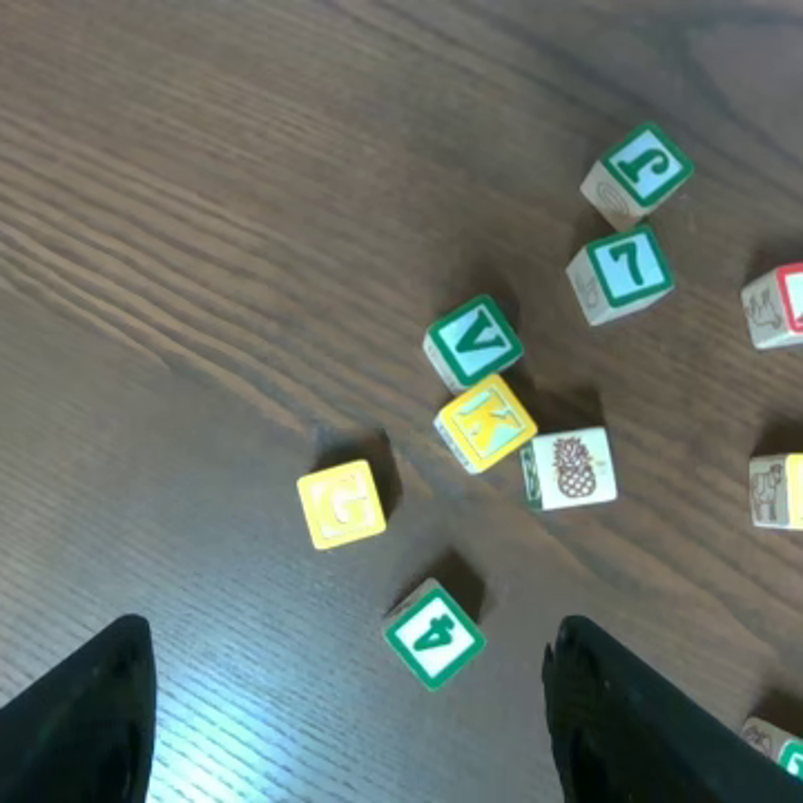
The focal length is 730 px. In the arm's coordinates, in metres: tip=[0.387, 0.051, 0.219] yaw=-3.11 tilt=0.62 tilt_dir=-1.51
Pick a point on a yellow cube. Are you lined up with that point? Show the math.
Yellow cube: pixel (340, 502)
Where the gripper would land if lowered vertically: (350, 561)
Offset right in the image ≈ -0.004 m
Offset up in the image ≈ 0.025 m
Image right, in the arm's axes = (cos(yaw), sin(yaw)) = (cos(-3.11), sin(-3.11)) = (-1.000, -0.032)
Image up, in the arm's axes = (-sin(yaw), cos(yaw)) = (0.032, -1.000)
Move = offset right × image right + offset up × image up = -0.004 × (-1.000, -0.032) + 0.025 × (0.032, -1.000) = (0.005, -0.025) m
New position = tip + move = (0.387, 0.051) + (0.005, -0.025) = (0.392, 0.026) m
Length of the move = √(0.005² + (-0.025)²) = 0.025 m
Lined up (within 0.02 m)? 0.025 ≥ 0.02, so no
